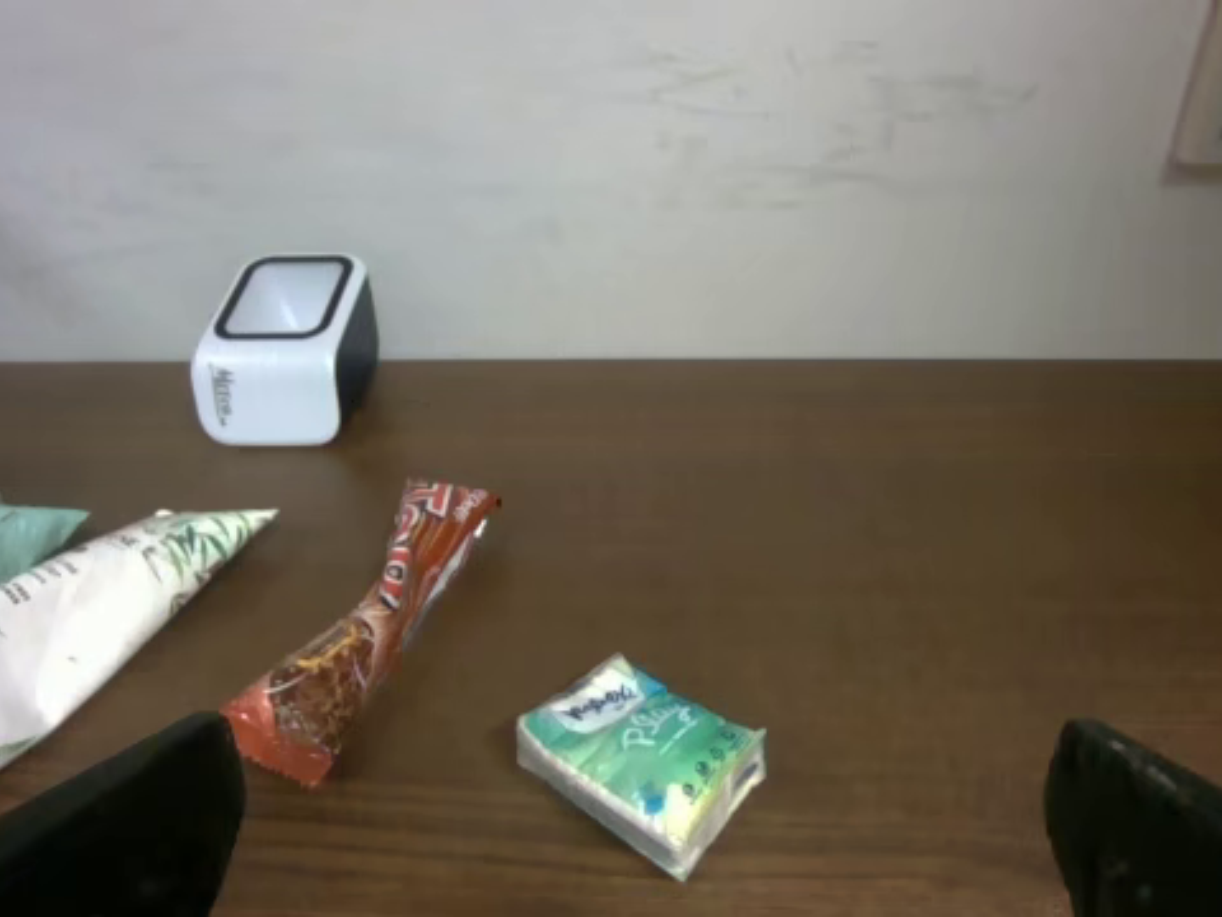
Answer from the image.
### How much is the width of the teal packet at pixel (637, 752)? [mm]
69 mm.

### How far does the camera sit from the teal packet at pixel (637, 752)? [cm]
27.4 cm.

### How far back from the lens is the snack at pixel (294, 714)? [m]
0.305 m.

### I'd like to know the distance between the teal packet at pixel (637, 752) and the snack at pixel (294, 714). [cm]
13.1 cm.

